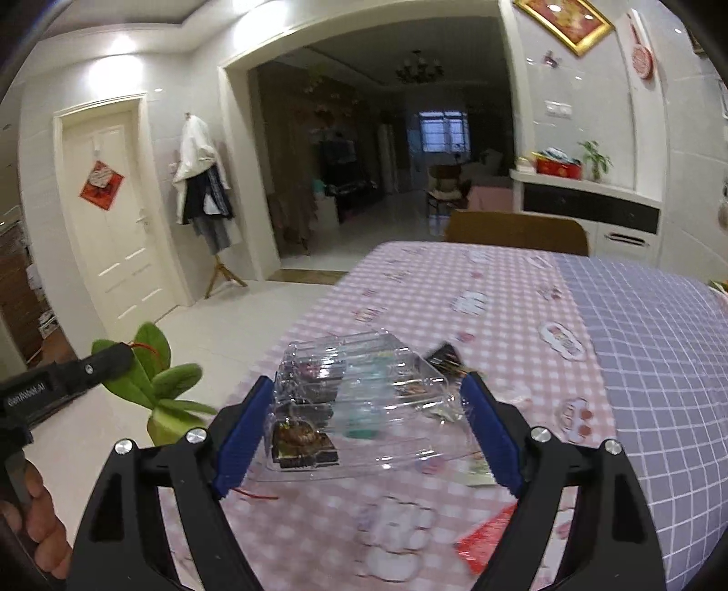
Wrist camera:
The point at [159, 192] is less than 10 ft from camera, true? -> Yes
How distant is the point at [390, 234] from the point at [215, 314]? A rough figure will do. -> About 7 ft
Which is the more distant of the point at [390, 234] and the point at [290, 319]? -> The point at [390, 234]
